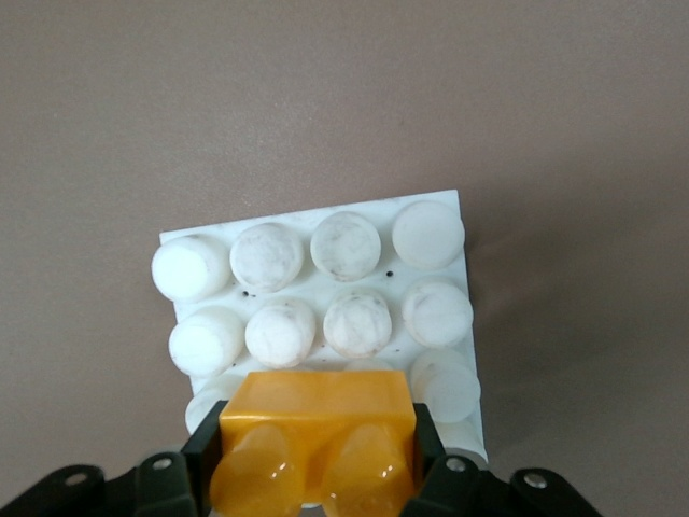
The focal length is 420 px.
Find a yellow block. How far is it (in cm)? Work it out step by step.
Pixel: (312, 436)
Edges: (223, 444), (411, 444)
Apparent size = 411 - 223 = 188 px
Physical size ~ 6.0 cm
Distance = focal length * physical size / apparent size = 420 * 6.0 / 188 = 13.4 cm
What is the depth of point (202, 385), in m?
0.188
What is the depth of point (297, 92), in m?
0.175
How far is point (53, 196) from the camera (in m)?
0.185
